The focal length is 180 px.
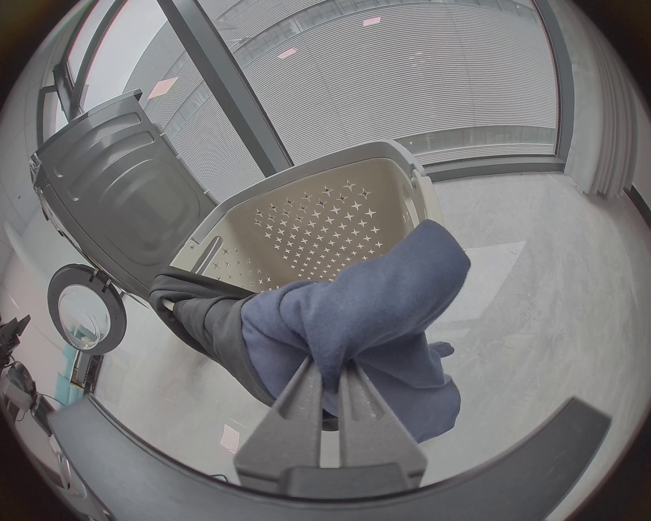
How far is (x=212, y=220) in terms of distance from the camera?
0.33 metres

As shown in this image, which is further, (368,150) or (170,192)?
(170,192)

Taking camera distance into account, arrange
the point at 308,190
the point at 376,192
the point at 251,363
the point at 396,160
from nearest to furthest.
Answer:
the point at 251,363, the point at 396,160, the point at 376,192, the point at 308,190

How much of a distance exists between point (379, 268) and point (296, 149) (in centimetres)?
86.5

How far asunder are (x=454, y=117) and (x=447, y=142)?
0.387 feet

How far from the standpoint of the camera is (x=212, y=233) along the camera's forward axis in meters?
0.33

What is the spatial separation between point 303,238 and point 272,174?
483 mm

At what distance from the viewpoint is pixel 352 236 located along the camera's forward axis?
35.5cm

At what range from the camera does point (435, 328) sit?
34.0 cm

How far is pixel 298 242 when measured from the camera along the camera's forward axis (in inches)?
15.97

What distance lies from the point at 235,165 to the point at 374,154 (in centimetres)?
88.3

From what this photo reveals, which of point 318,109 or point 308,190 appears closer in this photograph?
point 308,190

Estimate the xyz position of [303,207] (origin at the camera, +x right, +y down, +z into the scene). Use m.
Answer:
(-0.043, -0.100, 0.325)

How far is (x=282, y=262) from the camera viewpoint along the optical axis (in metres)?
0.46

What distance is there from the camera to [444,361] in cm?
28.9

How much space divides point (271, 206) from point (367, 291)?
31.7cm

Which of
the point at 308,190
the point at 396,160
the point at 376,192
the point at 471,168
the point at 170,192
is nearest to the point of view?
the point at 396,160

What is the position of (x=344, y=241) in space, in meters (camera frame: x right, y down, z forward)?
(0.039, -0.040, 0.371)

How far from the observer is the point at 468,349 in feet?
0.91

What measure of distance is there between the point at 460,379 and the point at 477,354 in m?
0.06

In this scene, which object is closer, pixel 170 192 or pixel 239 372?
pixel 239 372

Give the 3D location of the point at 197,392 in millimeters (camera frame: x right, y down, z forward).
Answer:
(-461, 472, 443)

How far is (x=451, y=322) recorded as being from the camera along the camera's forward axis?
13.05 inches
